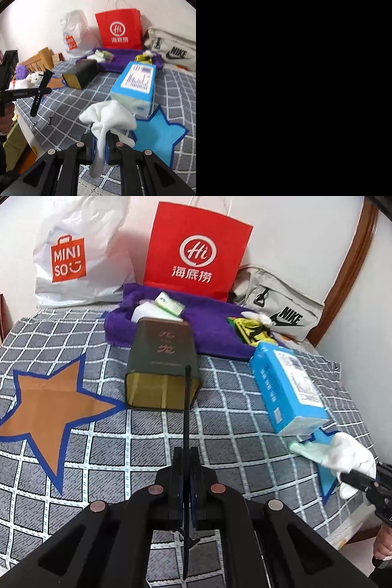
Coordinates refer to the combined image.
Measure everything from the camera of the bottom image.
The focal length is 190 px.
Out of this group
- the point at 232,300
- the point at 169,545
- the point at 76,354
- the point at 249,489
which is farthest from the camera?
the point at 232,300

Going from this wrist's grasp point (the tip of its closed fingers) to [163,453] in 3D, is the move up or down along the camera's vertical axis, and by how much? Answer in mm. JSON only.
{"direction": "down", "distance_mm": 21}

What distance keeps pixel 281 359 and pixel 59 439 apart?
0.336 metres

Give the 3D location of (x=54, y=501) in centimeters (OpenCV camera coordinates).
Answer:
(-13.5, 10.2, 11.5)

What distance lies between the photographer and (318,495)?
20.1 cm

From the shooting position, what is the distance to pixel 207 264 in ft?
1.240

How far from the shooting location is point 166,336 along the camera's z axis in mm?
222

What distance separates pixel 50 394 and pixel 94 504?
198mm

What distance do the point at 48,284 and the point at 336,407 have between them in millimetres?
735

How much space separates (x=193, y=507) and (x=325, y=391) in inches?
18.16

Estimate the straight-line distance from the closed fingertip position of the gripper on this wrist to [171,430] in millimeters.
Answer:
85

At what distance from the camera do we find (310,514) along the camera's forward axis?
0.179 meters

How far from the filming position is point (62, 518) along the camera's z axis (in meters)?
0.107

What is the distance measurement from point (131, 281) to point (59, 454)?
41.1cm

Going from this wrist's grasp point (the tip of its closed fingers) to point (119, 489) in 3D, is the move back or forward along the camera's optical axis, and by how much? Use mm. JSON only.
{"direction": "forward", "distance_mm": 20}

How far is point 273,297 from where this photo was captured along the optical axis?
456 millimetres

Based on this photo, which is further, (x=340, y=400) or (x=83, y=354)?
(x=340, y=400)

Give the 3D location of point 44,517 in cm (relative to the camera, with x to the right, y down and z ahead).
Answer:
(-14.3, 11.6, 9.9)

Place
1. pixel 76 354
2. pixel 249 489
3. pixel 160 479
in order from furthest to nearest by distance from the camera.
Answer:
pixel 76 354
pixel 249 489
pixel 160 479

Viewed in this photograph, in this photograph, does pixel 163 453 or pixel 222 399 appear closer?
pixel 163 453

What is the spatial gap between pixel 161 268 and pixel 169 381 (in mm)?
350

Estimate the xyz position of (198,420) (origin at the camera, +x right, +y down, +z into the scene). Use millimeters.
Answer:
(4, 36, 232)

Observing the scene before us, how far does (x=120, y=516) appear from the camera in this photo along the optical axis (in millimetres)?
61

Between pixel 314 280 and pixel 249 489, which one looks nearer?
pixel 249 489

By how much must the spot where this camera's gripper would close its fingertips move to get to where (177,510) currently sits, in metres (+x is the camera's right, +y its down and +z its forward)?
(0.001, 0.005, -0.061)

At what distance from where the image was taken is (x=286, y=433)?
0.820 ft

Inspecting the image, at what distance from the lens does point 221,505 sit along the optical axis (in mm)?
69
